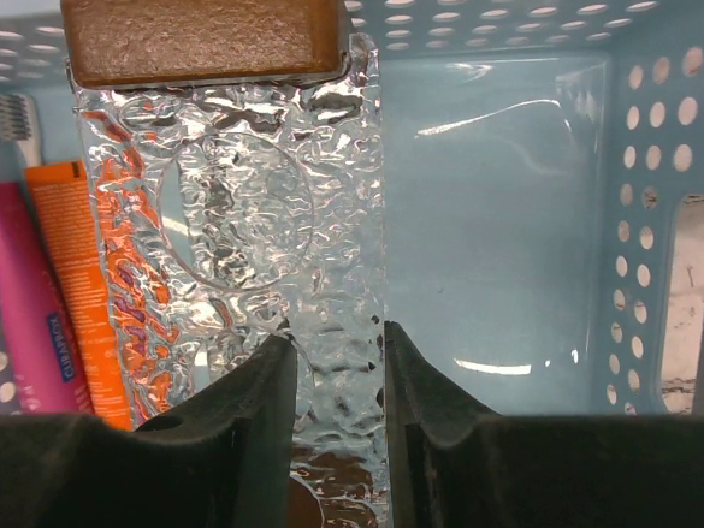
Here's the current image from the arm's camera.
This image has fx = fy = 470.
Can you estimate how far the point at (687, 117) is from the point at (175, 194), in inches? Roughly is fine. Spell it out.

Six inches

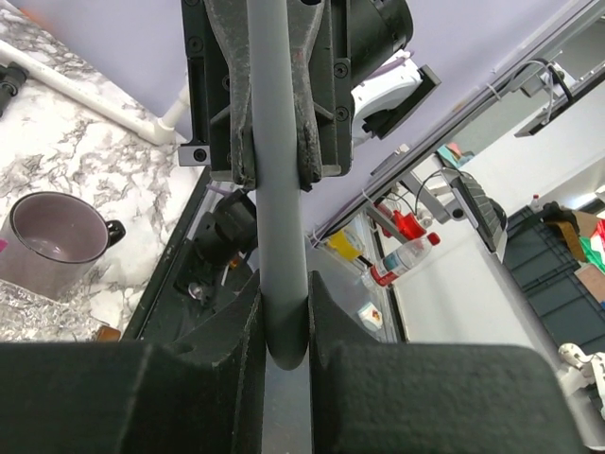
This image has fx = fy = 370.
Can you estimate how far the point at (330, 158) is from the point at (182, 43), in inches? Roughly is fine. Spell it out.

Twenty-eight inches

